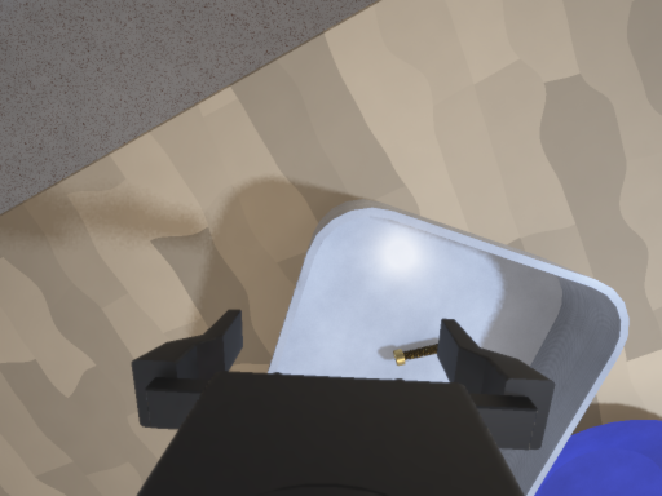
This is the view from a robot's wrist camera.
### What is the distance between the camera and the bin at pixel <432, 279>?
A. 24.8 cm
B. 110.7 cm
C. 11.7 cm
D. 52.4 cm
A. 24.8 cm

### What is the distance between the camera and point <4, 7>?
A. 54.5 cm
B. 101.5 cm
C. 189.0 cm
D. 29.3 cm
B. 101.5 cm

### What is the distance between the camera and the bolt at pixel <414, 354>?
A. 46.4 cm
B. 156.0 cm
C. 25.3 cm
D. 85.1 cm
C. 25.3 cm

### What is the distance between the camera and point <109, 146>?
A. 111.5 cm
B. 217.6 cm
A. 111.5 cm

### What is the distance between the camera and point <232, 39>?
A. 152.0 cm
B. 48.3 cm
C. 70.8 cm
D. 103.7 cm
D. 103.7 cm

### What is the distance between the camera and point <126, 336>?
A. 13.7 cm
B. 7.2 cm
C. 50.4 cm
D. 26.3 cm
D. 26.3 cm

